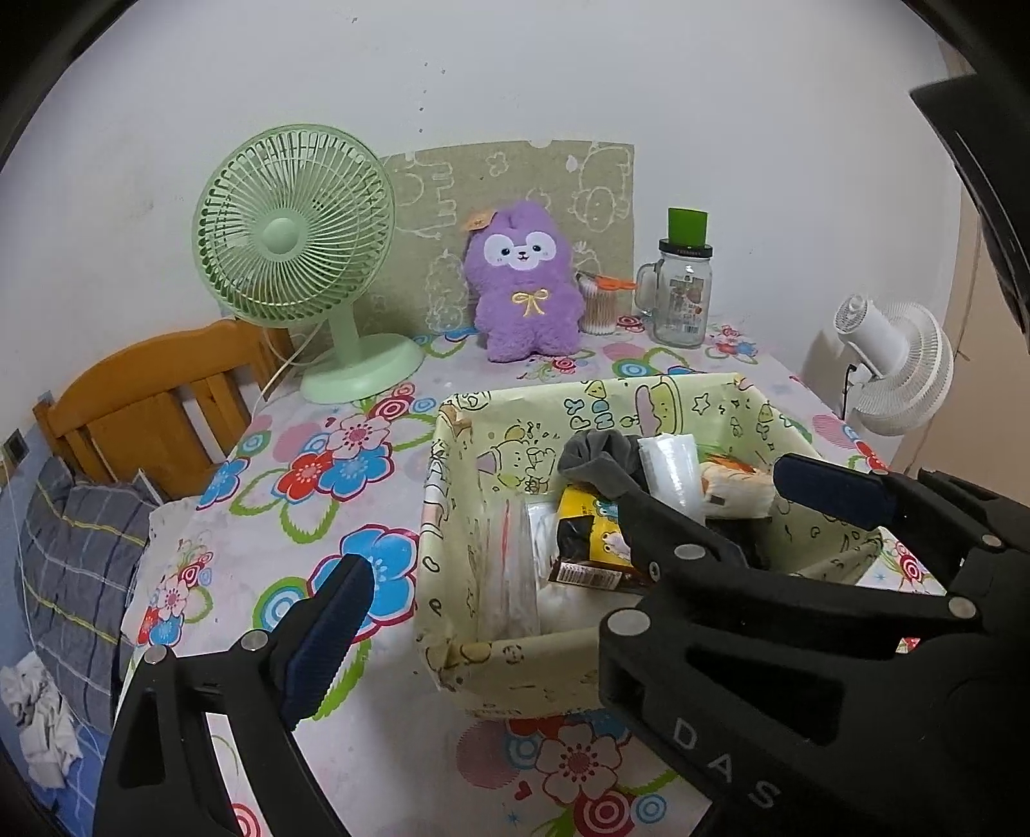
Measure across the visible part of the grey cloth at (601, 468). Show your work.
True size ≈ 3.3 cm
Endpoints: (600, 431), (602, 495)
Apparent size = √((602 - 600)² + (495 - 431)²) = 64 px
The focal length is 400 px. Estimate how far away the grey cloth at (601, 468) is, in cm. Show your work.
Depth = focal length × true size / apparent size = 400 × 3.3 / 64 = 20.6 cm
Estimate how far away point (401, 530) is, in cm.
27.6
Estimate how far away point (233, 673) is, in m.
0.057
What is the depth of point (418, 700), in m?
0.177
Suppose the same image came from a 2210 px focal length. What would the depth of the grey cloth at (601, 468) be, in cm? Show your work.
Depth = focal length × true size / apparent size = 2210 × 3.3 / 64 = 114.0 cm
